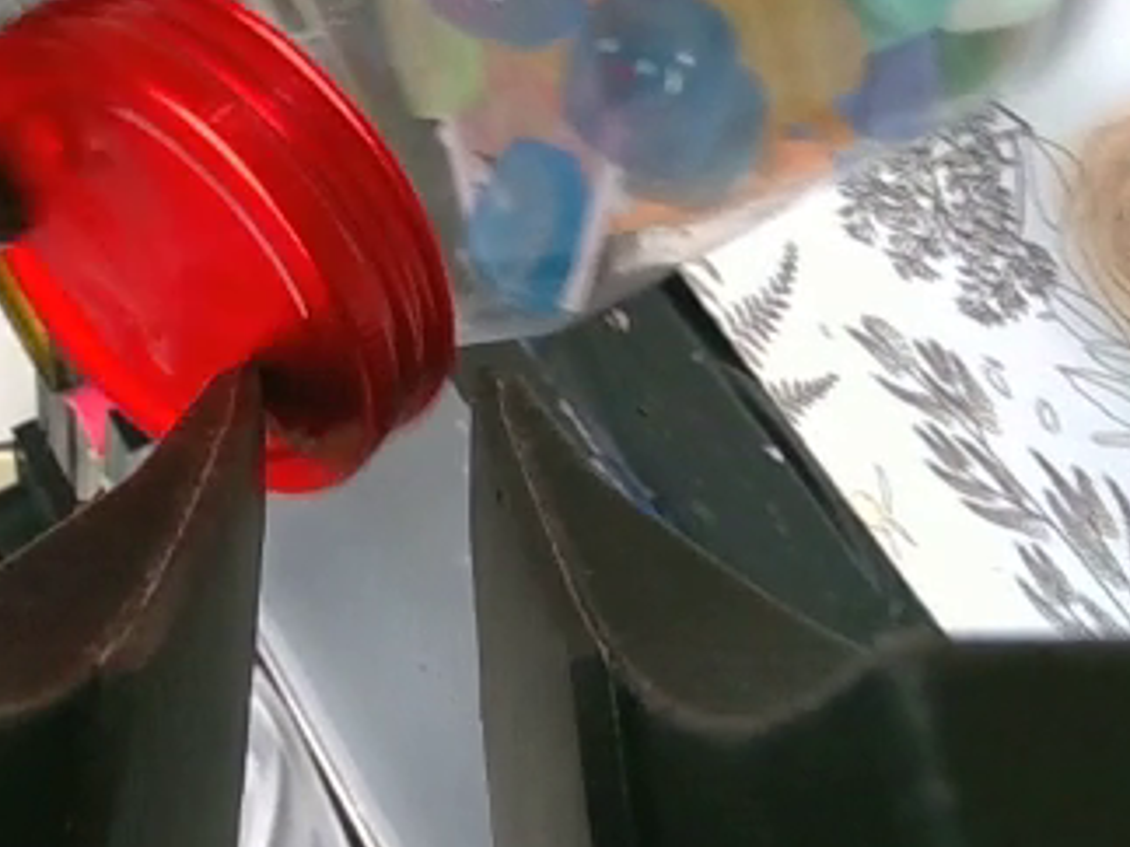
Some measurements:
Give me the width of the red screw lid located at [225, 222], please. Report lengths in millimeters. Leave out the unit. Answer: 59
